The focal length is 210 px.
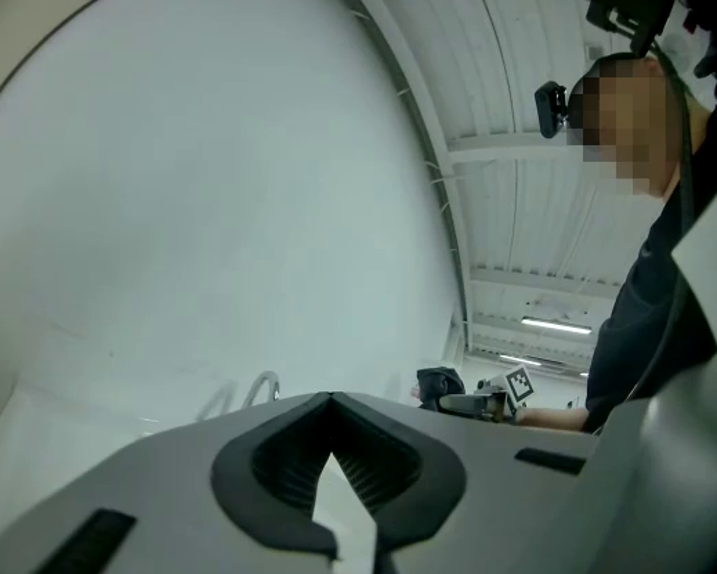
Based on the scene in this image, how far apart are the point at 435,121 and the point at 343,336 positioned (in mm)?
1570

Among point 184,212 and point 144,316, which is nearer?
point 144,316

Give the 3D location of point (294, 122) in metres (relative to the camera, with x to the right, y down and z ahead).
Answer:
(-0.192, -0.541, 0.563)

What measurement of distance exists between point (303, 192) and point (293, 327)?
43.5 centimetres

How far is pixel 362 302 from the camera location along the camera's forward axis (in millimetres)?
955

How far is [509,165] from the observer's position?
1.537m

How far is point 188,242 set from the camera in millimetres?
371

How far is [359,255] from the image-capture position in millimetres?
911

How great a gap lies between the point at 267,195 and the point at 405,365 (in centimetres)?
142.0

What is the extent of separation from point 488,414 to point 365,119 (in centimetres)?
121.2

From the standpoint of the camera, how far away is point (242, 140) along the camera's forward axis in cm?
43.8

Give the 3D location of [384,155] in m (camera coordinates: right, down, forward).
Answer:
(0.157, -0.717, 1.051)

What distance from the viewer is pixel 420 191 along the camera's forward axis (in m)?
1.530

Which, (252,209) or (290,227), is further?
(290,227)

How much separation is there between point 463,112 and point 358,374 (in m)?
1.952

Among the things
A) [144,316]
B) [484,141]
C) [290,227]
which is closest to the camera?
[144,316]

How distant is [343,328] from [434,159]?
1667 millimetres

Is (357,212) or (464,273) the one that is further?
(464,273)

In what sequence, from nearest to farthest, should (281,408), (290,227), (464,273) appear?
1. (281,408)
2. (290,227)
3. (464,273)

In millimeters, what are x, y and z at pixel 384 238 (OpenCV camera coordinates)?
(140, -254, 1093)

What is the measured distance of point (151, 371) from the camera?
0.307 meters

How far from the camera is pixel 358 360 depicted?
96.8 cm

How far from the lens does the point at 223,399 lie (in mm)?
448
